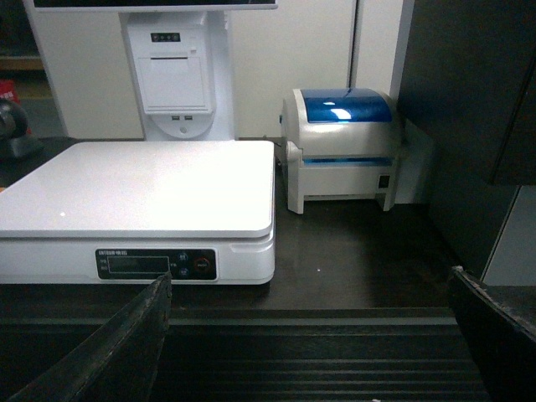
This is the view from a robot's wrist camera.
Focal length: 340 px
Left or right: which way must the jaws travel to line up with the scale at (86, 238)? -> left
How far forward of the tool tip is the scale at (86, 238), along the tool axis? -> 21.4 cm
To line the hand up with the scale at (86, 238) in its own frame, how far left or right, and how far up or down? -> left: 21.1 cm; down: 13.5 cm
